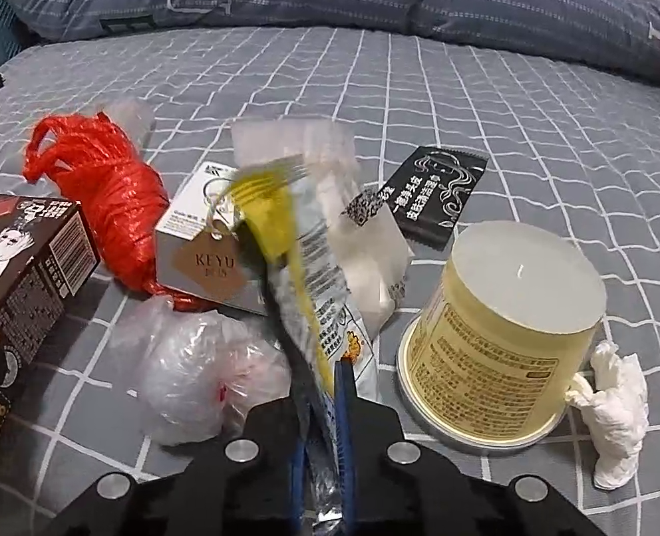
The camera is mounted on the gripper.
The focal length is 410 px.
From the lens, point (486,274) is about 13.8 cm away.
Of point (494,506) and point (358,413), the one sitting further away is point (358,413).
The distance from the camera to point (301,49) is 57.9 cm.
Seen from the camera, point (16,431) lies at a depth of 15.0 cm.
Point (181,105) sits 41.7 cm from the camera.
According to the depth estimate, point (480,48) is 64.7 cm from the camera.
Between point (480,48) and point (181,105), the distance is 54.9 cm.
